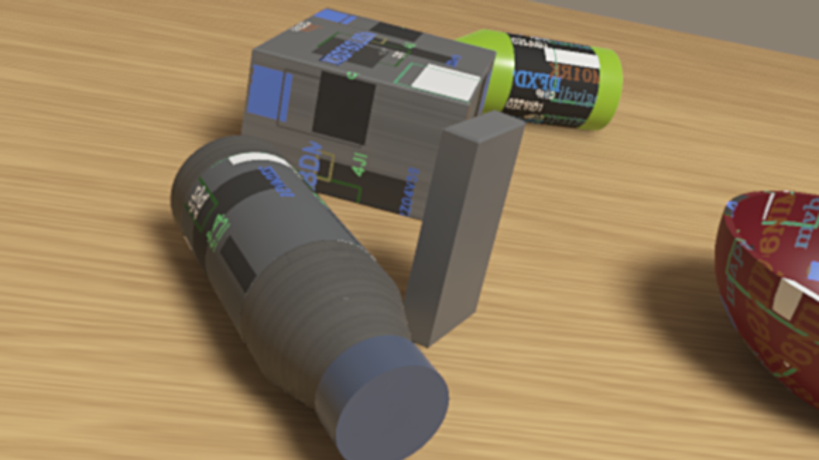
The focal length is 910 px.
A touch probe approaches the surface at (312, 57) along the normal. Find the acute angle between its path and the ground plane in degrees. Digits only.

88

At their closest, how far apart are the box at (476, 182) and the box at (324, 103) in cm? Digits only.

6.3

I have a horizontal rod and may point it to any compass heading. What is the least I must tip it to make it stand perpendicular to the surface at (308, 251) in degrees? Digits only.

72

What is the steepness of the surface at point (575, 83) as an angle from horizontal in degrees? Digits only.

72

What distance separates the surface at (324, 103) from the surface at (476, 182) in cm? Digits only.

11.8

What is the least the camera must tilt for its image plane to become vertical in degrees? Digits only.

24

